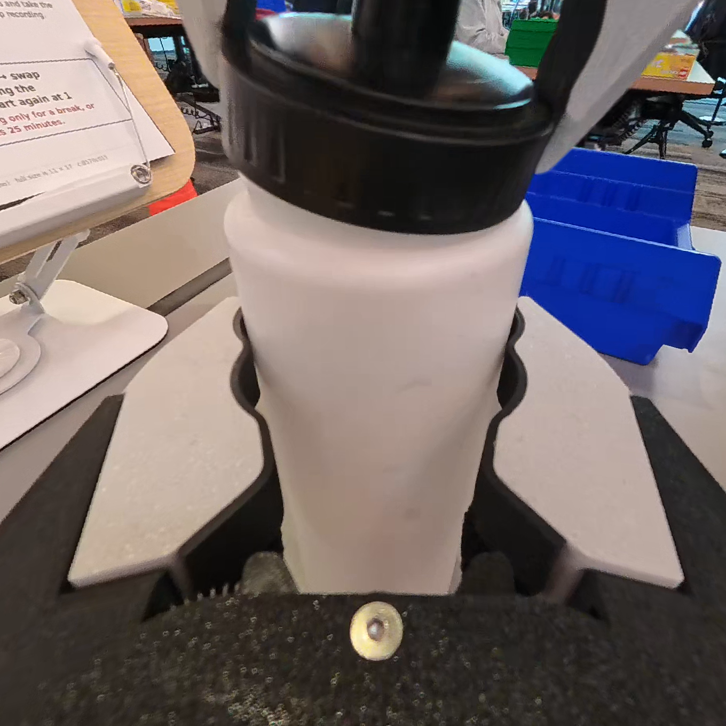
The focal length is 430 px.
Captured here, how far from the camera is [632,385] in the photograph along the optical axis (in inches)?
12.17

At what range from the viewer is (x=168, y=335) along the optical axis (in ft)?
1.18

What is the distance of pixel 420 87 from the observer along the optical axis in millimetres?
63

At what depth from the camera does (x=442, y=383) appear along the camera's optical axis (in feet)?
0.30

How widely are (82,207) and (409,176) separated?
0.24 meters

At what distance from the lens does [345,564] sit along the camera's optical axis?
5.76 inches

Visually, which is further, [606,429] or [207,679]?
[606,429]

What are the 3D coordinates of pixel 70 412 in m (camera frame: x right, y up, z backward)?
(-0.193, -0.031, -0.298)

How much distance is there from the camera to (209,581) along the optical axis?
2.74 inches

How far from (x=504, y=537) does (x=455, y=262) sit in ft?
0.15

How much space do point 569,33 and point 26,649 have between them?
127mm

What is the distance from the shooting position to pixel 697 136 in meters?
3.38

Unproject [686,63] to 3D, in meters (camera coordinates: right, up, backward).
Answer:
(0.988, 0.919, -1.199)

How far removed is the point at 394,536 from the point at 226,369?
0.237ft

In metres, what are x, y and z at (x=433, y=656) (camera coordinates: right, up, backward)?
(0.008, -0.032, -0.049)

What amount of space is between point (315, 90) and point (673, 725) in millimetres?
86

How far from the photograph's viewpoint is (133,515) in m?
0.07

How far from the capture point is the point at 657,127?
8.144 feet
